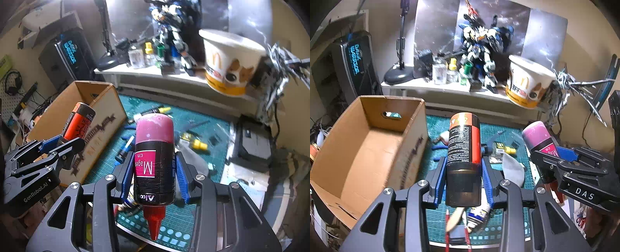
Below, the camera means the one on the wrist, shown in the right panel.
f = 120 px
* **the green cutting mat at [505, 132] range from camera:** 19 inches
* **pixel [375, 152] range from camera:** 13 inches
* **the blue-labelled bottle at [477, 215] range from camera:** 9 inches
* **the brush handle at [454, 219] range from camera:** 9 inches
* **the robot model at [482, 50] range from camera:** 12 inches
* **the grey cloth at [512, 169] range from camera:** 13 inches
